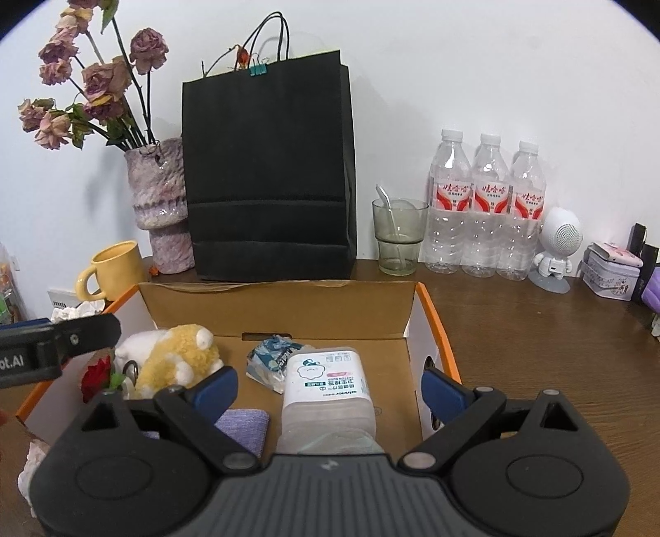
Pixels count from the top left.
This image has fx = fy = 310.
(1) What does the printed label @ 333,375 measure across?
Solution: 6.1 centimeters or so.
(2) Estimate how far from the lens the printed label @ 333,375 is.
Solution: 23.2 centimeters from the camera.
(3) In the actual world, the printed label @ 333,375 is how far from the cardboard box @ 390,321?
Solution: Just about 11.7 centimeters.
